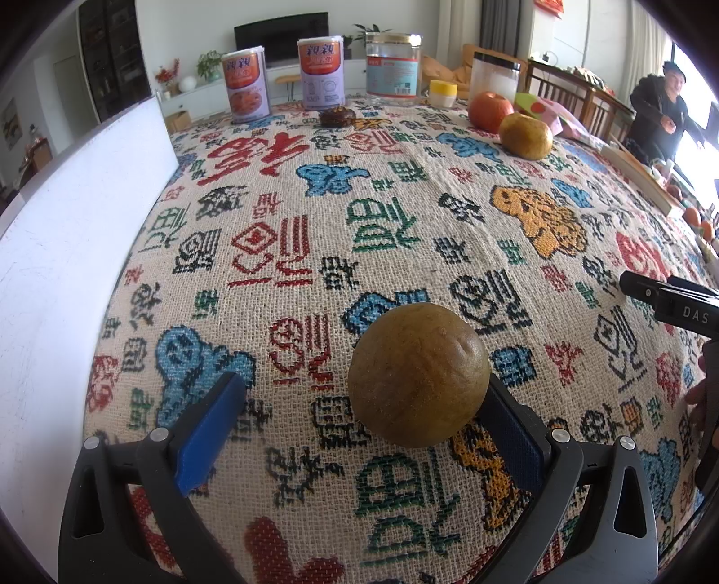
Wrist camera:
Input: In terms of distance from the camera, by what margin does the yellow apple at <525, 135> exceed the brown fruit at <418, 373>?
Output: by 0.153 m
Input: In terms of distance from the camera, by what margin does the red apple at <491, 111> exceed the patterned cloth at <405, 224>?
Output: by 0.100 m
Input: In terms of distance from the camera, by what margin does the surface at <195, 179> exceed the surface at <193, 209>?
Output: by 0.034 m
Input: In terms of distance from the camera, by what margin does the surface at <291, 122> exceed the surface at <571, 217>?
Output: by 0.126 m
